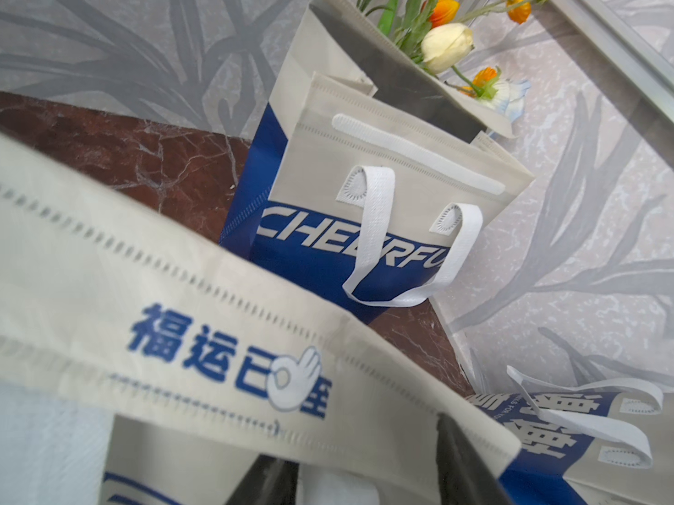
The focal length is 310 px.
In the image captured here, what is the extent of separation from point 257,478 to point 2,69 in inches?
20.89

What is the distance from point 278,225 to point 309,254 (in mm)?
35

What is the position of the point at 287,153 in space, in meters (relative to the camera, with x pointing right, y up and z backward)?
(-0.029, 0.057, -0.193)

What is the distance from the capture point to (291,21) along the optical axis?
437mm

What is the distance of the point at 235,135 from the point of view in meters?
0.552

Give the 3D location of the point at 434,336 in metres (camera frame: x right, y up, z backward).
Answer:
(0.161, -0.128, -0.491)

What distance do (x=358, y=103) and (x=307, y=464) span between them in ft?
0.541

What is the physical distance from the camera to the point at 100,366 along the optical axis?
69 millimetres

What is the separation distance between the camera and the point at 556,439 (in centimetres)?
24.4

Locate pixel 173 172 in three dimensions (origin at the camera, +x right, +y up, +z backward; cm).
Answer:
(-20.1, 9.3, -40.7)

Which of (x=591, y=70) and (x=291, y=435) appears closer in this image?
(x=291, y=435)

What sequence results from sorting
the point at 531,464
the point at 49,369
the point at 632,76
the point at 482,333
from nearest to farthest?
the point at 49,369 → the point at 531,464 → the point at 632,76 → the point at 482,333

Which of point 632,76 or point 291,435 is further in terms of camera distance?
point 632,76

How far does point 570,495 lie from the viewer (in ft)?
0.660

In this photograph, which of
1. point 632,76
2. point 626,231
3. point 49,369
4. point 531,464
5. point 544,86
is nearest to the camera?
point 49,369

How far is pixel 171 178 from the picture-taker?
0.401 meters

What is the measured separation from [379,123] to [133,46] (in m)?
0.386

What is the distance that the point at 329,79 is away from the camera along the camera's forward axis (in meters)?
0.166

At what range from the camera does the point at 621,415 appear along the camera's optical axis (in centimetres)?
24.1

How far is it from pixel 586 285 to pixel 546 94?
0.254 m

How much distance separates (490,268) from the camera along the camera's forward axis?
48.7cm

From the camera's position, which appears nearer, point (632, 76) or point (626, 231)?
point (632, 76)

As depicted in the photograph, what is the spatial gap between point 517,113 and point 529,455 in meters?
0.365
